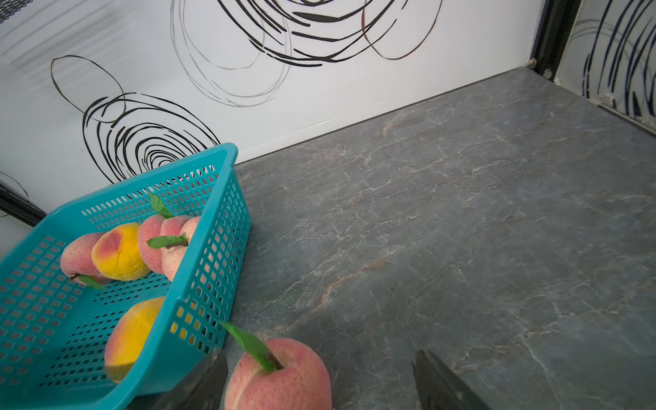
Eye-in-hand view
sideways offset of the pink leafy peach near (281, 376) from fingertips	2.6 cm to the left
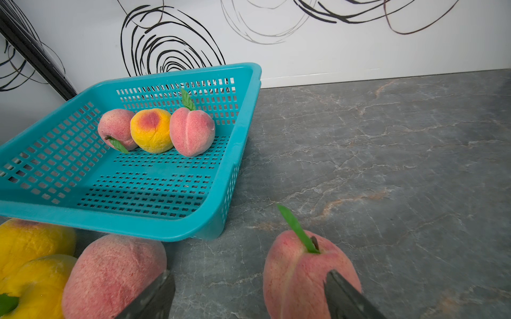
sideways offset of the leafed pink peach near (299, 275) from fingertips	3.3 cm to the right
